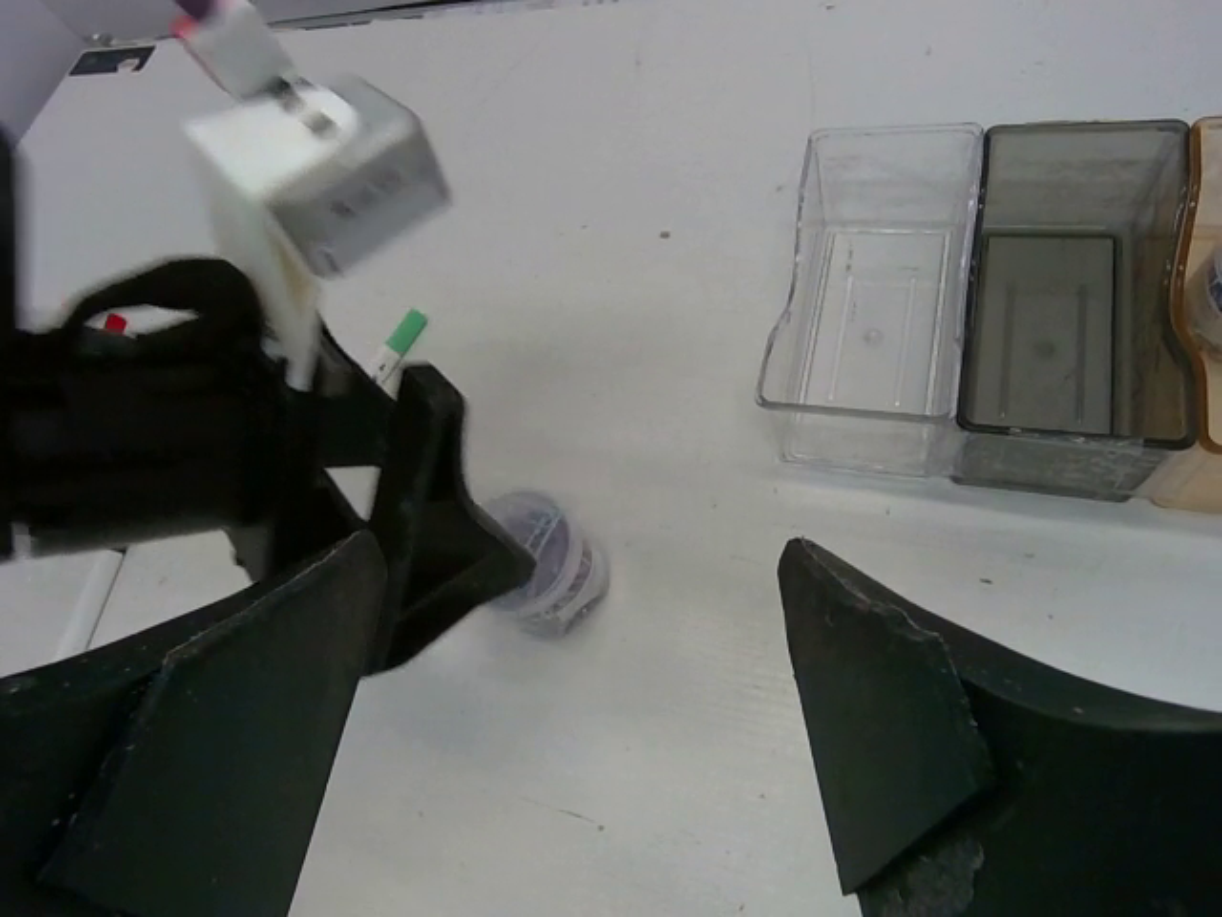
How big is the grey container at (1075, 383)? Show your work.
Real size ≈ 16.7 cm
Opposite edges: (1071, 493), (1096, 123)
Size in pixels = √((1096 - 1071)² + (493 - 123)²) = 371 px
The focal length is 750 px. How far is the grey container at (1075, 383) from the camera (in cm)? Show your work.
Distance from the camera = focal length × real size / size in pixels = 750 × 16.7 / 371 = 33.8 cm
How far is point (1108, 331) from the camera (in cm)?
35.5
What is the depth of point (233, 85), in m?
0.180
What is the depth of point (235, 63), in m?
0.178
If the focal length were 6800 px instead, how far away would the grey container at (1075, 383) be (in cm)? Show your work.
Distance from the camera = focal length × real size / size in pixels = 6800 × 16.7 / 371 = 306.1 cm
